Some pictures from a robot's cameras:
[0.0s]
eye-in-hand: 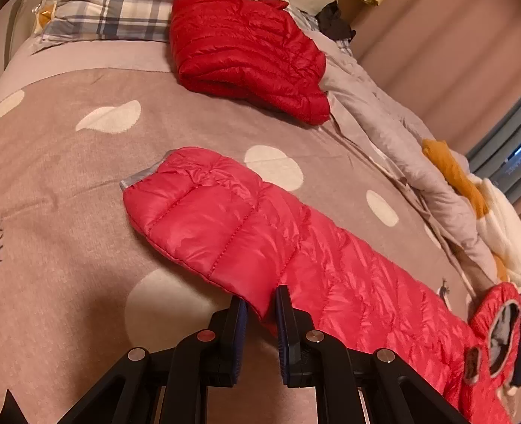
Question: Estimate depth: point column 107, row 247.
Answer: 11.4 cm.

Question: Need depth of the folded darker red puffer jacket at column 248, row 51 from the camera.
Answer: 25.7 cm.

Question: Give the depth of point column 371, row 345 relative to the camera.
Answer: 12.9 cm.

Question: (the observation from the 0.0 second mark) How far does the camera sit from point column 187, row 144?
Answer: 20.0 cm.

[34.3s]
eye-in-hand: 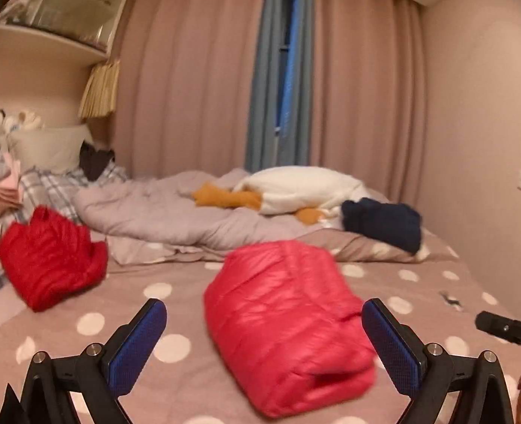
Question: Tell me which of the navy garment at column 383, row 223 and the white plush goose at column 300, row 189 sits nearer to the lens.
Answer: The navy garment.

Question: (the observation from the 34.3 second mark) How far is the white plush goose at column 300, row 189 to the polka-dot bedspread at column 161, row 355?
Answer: 67.9 cm.

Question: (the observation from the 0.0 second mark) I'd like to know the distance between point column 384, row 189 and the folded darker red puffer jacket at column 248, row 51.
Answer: 30.5 cm.

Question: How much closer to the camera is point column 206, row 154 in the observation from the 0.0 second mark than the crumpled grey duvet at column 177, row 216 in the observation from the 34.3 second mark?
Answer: 64.0 cm.

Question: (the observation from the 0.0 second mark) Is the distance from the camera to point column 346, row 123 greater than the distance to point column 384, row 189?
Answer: Yes.

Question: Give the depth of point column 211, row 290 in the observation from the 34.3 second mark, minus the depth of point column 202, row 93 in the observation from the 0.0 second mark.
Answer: 6.7 cm.

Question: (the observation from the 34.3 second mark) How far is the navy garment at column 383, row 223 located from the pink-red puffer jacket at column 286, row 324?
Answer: 58.1 cm.

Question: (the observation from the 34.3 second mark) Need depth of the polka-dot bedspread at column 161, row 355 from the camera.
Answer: 30.4 cm.

